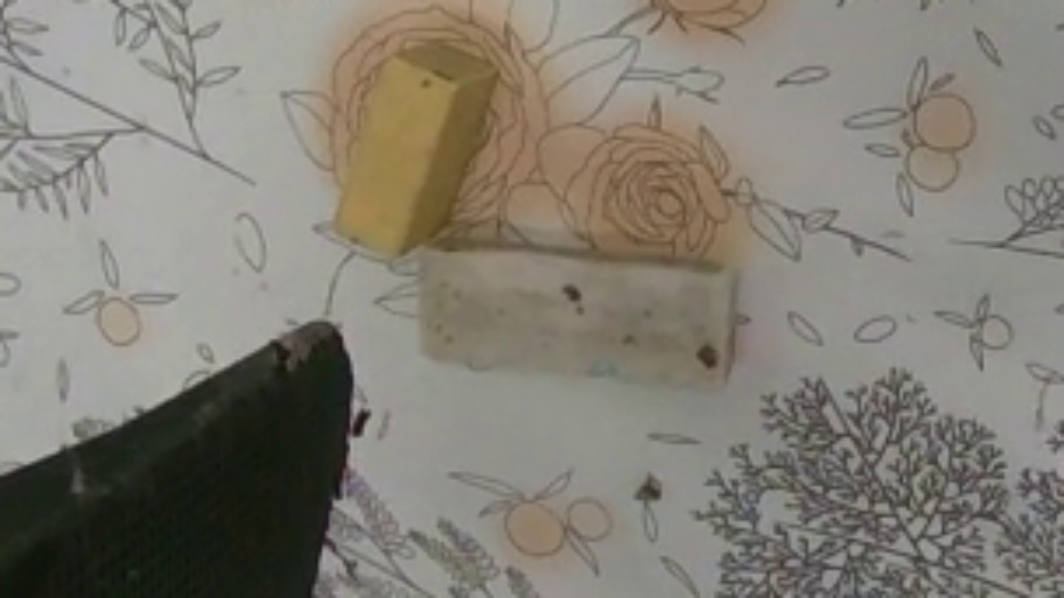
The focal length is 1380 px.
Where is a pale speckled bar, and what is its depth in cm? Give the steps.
Pixel: (586, 316)
Opposite edges: (421, 300), (731, 326)
Size in pixels = sqrt((731 - 421)**2 + (326 - 300)**2) = 311 px
Real size ~ 5.4 cm
Distance from the camera = focal length * real size / size in pixels = 1380 * 5.4 / 311 = 24.0 cm
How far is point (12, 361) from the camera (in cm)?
26.9
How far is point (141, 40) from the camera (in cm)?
25.0
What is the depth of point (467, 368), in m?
0.251
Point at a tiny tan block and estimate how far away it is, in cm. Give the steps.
Pixel: (414, 152)
Opposite edges: (379, 254), (450, 42)
Size in pixels = sqrt((450 - 379)**2 + (254 - 42)**2) = 224 px
Real size ~ 3.7 cm
Distance from the camera = focal length * real size / size in pixels = 1380 * 3.7 / 224 = 22.8 cm
